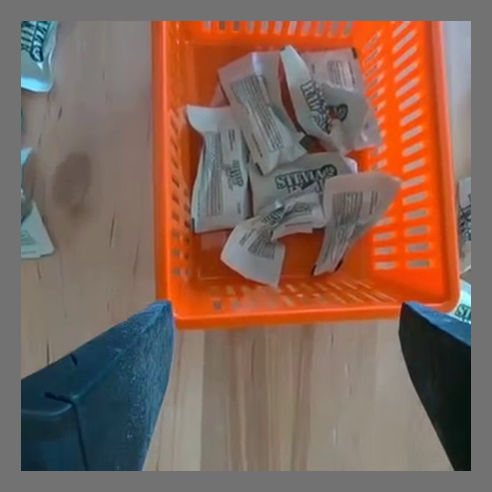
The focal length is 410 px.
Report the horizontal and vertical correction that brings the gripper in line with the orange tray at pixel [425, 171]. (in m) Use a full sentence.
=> Depth aside, aligning with the orange tray at pixel [425, 171] needs a move of 0.061 metres right and 0.026 metres up.
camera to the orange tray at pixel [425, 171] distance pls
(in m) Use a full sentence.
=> The distance between the lens and the orange tray at pixel [425, 171] is 0.167 metres.
